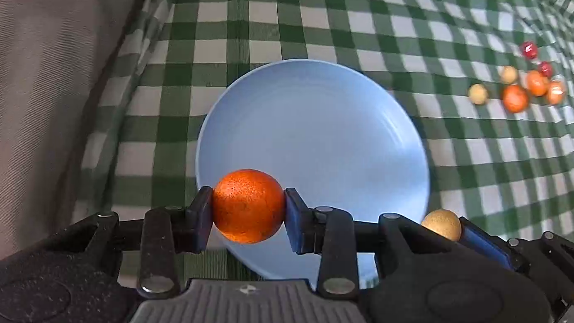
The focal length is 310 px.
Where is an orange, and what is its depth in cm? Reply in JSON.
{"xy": [248, 199], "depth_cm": 12.5}
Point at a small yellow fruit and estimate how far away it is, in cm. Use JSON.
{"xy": [444, 222], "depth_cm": 15.0}
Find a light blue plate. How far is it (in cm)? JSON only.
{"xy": [315, 125], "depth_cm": 27.1}
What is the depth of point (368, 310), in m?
0.051
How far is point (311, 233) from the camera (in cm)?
9.9
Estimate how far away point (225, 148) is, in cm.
24.6
